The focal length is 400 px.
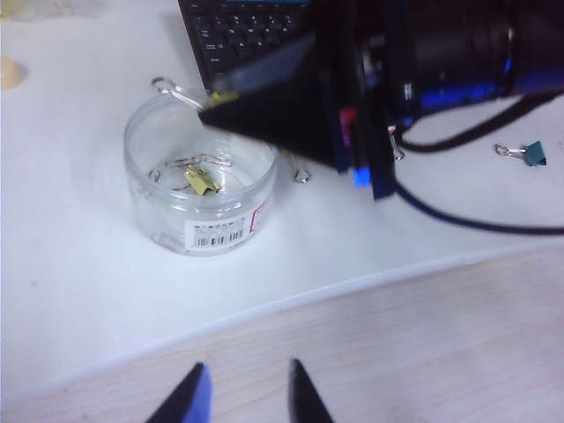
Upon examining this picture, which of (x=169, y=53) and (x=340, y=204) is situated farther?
(x=169, y=53)

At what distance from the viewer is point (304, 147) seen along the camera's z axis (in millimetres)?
208

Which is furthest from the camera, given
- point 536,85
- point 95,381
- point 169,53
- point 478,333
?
point 169,53

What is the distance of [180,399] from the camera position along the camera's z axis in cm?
8.2

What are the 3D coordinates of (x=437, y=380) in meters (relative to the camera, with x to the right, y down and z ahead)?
(0.120, 0.135, 0.325)

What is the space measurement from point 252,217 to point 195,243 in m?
0.042

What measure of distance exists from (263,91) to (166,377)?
0.696ft

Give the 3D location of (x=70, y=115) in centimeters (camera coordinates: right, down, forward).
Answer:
(-18.3, -8.1, 33.6)

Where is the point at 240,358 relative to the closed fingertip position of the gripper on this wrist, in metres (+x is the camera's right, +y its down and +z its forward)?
(-0.028, 0.073, 0.211)

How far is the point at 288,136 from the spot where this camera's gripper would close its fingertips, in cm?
13.8

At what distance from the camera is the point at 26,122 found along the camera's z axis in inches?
12.74

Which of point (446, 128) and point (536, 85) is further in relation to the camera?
point (446, 128)

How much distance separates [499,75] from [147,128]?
21.4 centimetres

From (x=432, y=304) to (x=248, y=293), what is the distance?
183mm

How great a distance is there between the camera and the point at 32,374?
223mm

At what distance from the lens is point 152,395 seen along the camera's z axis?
28.0 cm

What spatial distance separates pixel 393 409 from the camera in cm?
30.6

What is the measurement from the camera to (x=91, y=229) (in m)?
0.280

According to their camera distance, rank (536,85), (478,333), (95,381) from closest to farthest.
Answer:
(536,85)
(95,381)
(478,333)

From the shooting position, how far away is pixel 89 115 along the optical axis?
34.0 cm

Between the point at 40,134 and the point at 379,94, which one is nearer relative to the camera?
the point at 379,94

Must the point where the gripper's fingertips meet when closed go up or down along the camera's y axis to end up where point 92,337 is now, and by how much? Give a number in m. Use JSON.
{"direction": "down", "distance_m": 0.036}

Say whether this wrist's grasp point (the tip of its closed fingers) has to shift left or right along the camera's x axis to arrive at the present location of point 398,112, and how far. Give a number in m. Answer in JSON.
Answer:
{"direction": "right", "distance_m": 0.061}

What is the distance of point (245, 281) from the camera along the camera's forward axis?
0.279 m

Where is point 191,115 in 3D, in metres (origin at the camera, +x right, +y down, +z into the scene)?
(-0.073, -0.073, 0.299)

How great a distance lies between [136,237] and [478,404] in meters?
0.294

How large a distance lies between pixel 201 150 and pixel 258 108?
5.72 inches
